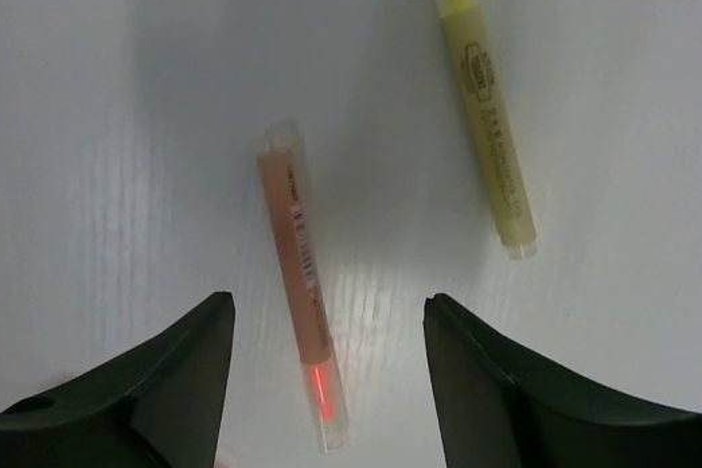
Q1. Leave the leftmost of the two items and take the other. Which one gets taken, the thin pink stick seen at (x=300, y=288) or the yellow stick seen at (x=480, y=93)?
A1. The yellow stick

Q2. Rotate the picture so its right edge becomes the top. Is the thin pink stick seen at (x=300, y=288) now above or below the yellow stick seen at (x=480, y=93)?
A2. Below

